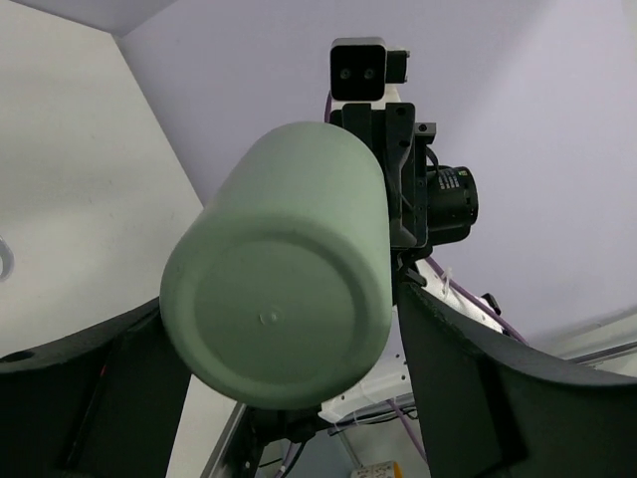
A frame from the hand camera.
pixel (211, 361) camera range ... 104 millimeters
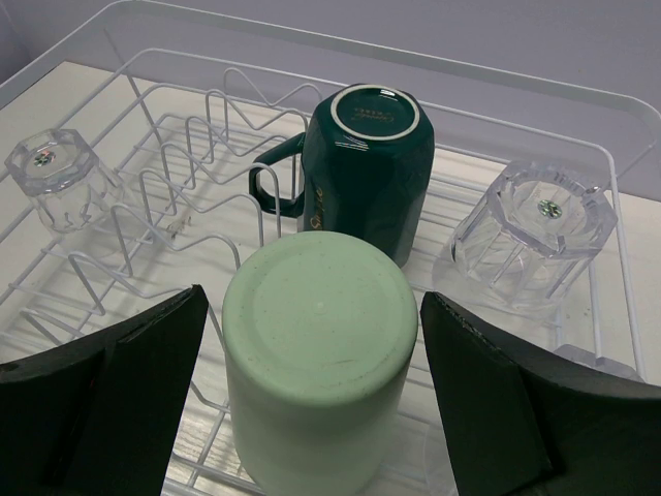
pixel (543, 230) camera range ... 205 millimeters
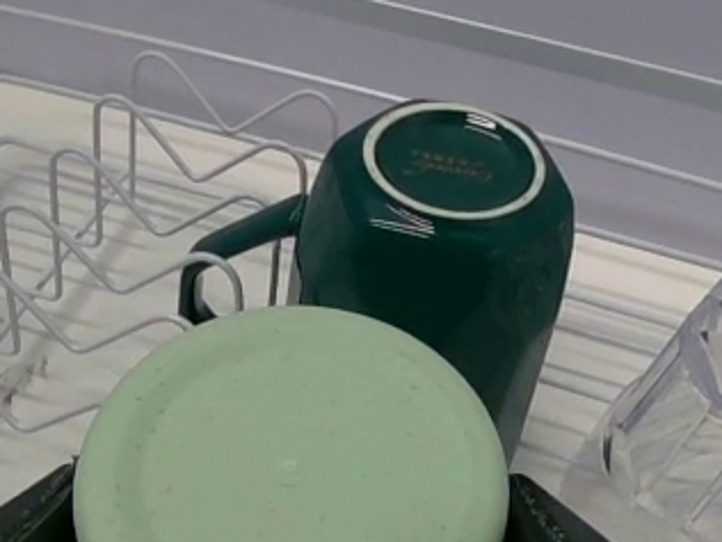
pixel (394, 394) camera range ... 128 millimeters
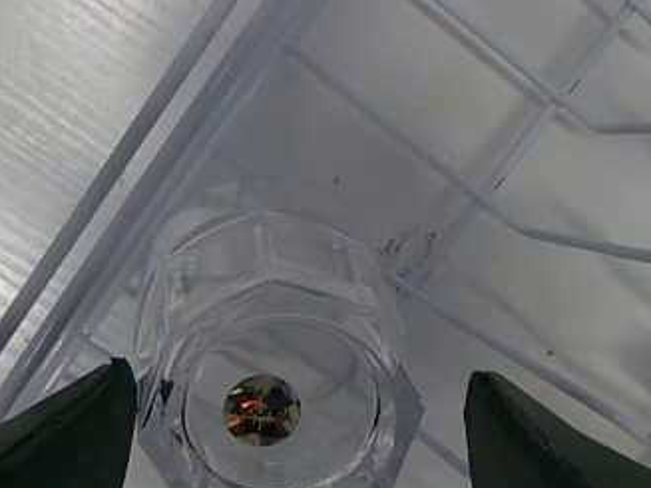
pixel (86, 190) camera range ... 207 millimeters
